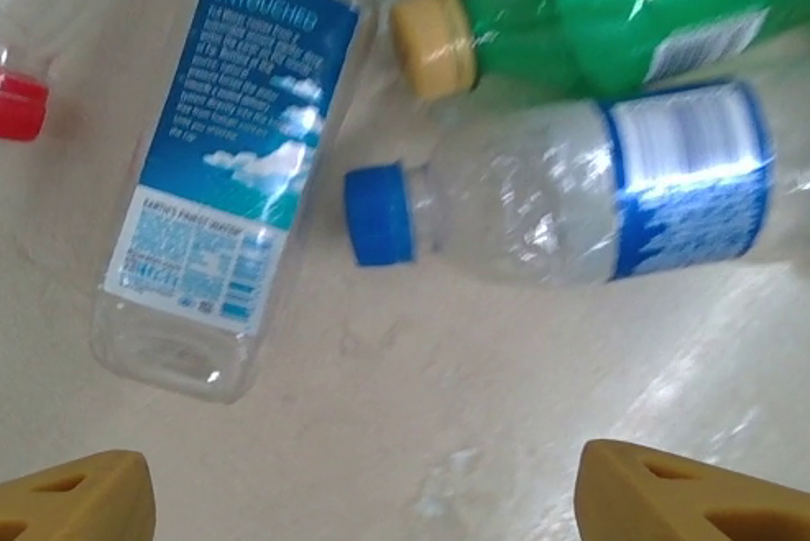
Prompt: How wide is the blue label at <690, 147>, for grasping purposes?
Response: 4.0 cm

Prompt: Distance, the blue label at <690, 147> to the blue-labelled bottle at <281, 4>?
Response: 11.2 cm

